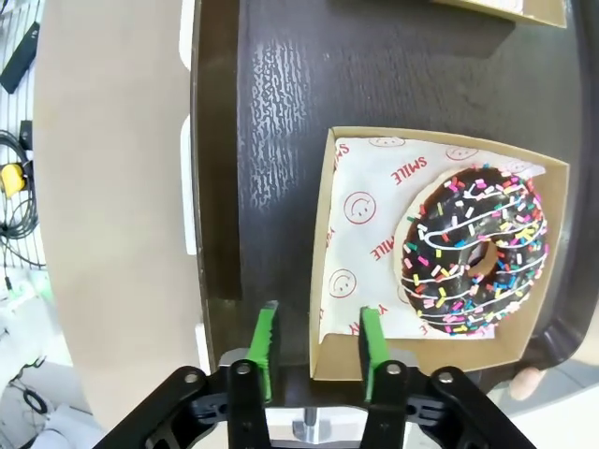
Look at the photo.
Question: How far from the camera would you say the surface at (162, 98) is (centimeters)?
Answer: I'd say 37.0 cm.

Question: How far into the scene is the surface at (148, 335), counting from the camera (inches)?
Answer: It's about 17.8 in away.

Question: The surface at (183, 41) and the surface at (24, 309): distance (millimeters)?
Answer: About 599 mm, straight-line.

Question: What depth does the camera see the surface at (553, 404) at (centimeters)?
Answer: The surface at (553, 404) sits about 56.8 cm away.

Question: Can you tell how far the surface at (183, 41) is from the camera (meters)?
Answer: I'd say 0.332 m.

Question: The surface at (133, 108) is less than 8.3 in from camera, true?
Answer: no

